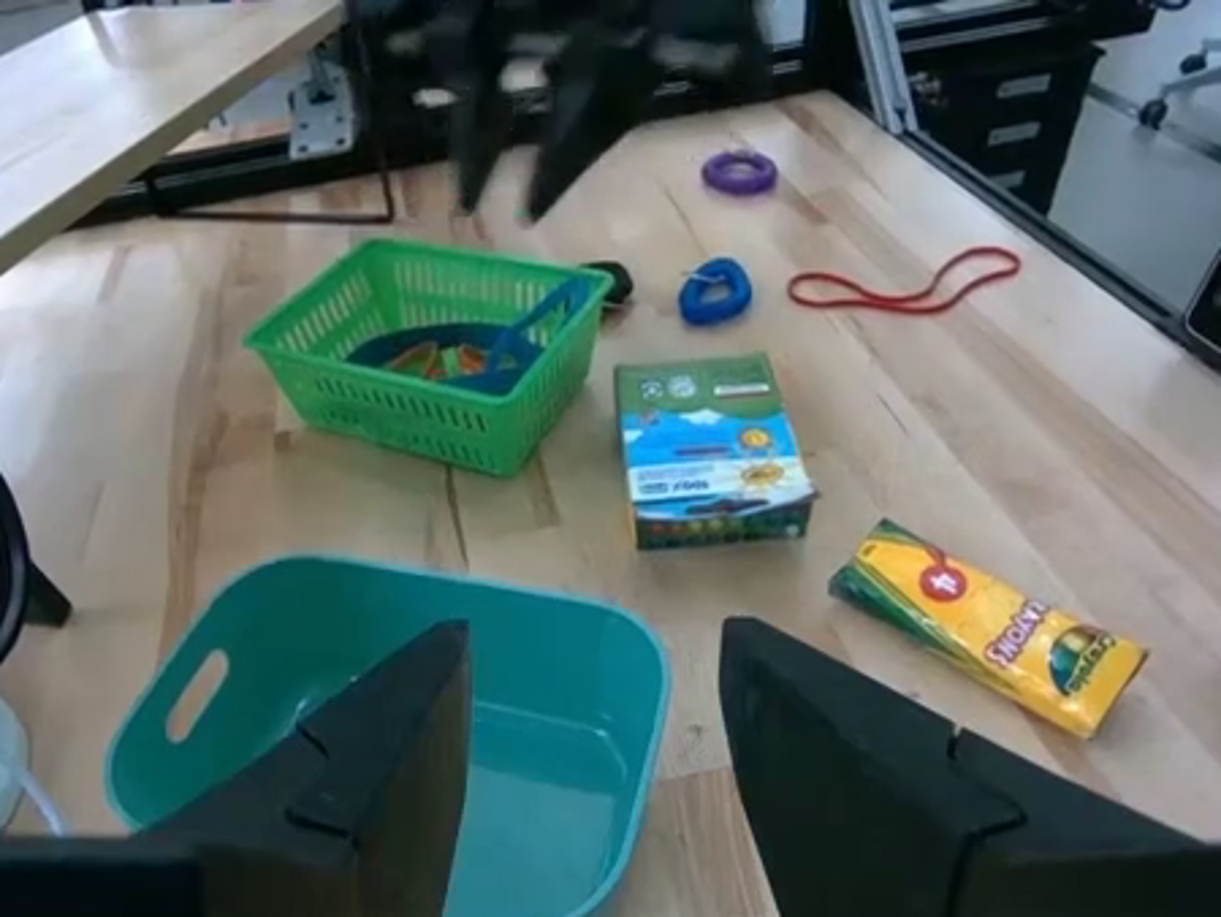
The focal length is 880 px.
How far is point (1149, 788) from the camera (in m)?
0.27
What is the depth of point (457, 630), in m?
0.10
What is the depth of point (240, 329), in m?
0.55
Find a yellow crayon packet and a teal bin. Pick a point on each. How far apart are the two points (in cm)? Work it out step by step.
Yellow crayon packet: at (1029, 649), depth ≈ 28.9 cm
Teal bin: at (310, 614), depth ≈ 31.0 cm
Difference across the image ≈ 24.3 cm
Depth difference = 31.0 - 28.9 = 2.1 cm
Distance = sqrt(difference across the image^2 + depth difference^2) = sqrt(24.3^2 + 2.1^2) = 24.4 cm
